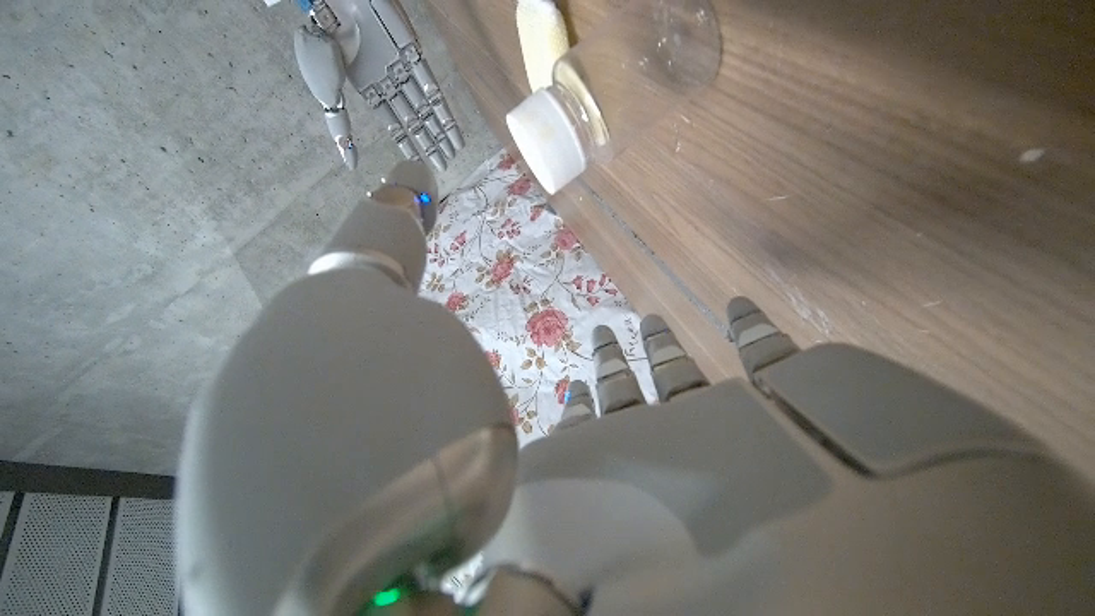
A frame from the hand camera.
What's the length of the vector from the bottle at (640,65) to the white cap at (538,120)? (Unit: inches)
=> roughly 1.8 inches
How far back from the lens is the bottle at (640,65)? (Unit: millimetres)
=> 152 millimetres, roughly.
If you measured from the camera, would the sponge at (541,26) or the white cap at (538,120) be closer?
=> The white cap is the nearer one.
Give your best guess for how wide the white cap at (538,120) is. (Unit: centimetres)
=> It measures about 2.4 centimetres.
